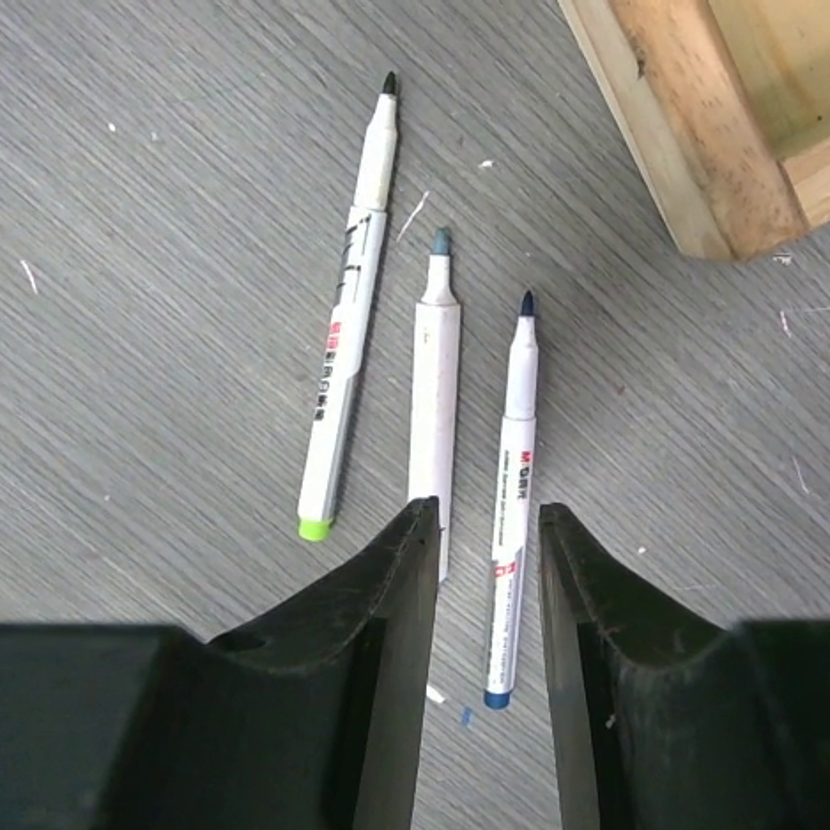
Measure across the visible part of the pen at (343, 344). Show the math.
True size ~ 13.3 cm
Edges: (309, 538), (393, 73)
Apparent size = sqrt((393 - 309)**2 + (538 - 73)**2) = 473 px
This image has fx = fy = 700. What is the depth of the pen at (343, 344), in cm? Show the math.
Distance from the camera = focal length * true size / apparent size = 700 * 13.3 / 473 = 19.7 cm
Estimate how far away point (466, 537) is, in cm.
22.1
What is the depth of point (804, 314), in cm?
19.8
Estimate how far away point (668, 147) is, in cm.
14.7
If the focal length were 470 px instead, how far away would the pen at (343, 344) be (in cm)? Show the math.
Distance from the camera = focal length * true size / apparent size = 470 * 13.3 / 473 = 13.2 cm
